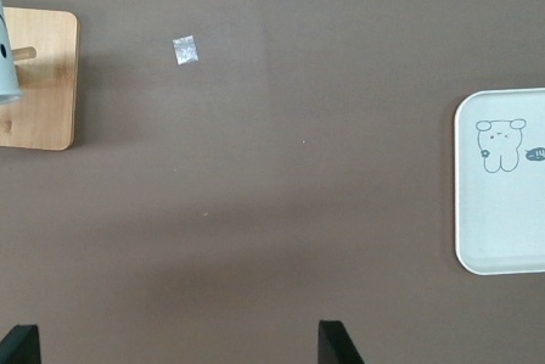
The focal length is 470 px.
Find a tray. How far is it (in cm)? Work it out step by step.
Pixel: (526, 143)
Endpoints: (526, 89), (526, 272)
Size in the image = 272 − 89 = 183 px
True size ≈ 21.9 cm
Depth = focal length × true size / size in the image = 470 × 21.9 / 183 = 56.2 cm
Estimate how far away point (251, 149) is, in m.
0.561
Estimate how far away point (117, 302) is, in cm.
57.7
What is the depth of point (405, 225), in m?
0.567
